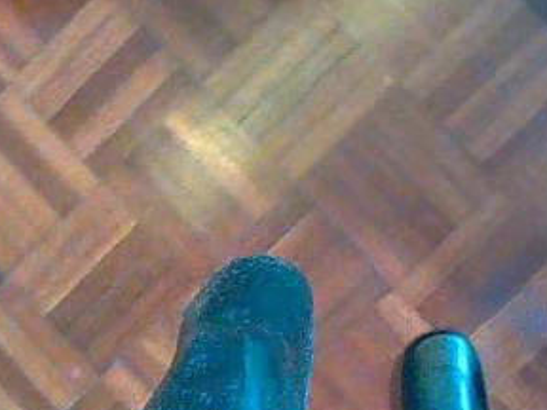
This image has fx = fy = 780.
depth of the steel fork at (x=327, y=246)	not in frame
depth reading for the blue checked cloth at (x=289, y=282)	no blue checked cloth in view
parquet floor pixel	(x=50, y=141)
